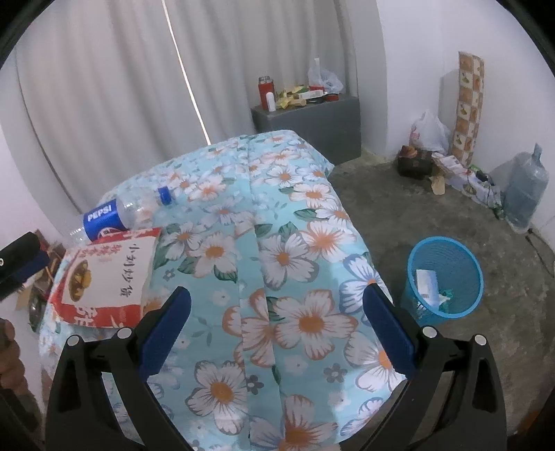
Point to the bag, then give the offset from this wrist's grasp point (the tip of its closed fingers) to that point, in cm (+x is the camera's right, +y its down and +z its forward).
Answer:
[104, 278], offset (-23.3, 2.9, 8.6)

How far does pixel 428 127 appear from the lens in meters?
0.97

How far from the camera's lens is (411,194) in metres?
0.93

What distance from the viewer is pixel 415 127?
1.01 m

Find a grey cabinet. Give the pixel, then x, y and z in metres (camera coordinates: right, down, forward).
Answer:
(312, 121), at (0.185, -0.544, 0.974)

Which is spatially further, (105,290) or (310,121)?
(310,121)

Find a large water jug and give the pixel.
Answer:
(527, 194)

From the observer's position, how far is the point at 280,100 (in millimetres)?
971

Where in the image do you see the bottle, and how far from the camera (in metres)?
(121, 213), 0.296 metres

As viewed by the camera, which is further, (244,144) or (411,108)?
(411,108)

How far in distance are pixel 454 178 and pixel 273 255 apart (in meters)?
1.21

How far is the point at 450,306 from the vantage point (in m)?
0.45

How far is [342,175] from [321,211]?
974 mm

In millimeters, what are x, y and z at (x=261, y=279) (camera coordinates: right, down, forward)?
(-15, 50, 212)

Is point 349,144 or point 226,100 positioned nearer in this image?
point 226,100

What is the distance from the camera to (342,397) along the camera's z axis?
0.402 ft

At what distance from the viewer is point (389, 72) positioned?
79.0cm

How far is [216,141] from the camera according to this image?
1098mm

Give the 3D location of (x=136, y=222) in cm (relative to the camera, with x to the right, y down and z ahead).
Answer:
(-25.8, -1.4, 33.6)

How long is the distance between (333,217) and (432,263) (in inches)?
20.57

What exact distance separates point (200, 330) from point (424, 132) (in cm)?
145.7

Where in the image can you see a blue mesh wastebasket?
[447,305]
